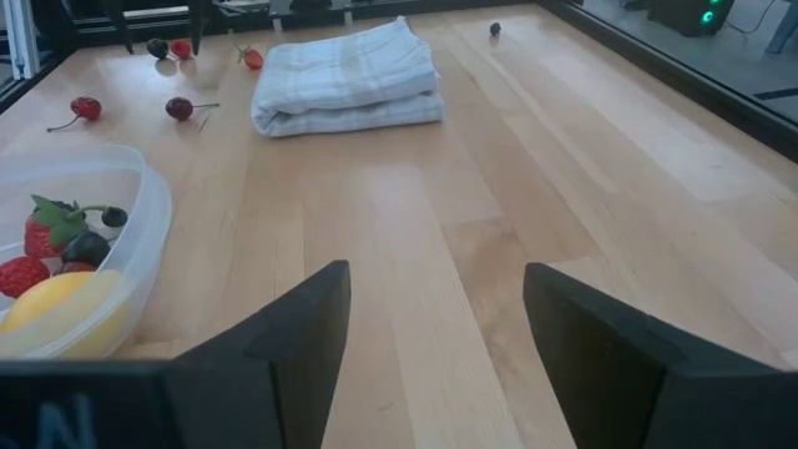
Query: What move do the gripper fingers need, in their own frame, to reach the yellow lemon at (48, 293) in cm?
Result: left: 17.4, down: 4.0 and forward: 6.8
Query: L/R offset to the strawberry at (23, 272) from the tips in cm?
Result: left: 22.4
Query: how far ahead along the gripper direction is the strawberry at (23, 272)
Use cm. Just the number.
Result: 10.8
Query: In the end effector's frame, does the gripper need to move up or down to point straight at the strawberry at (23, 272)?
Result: down
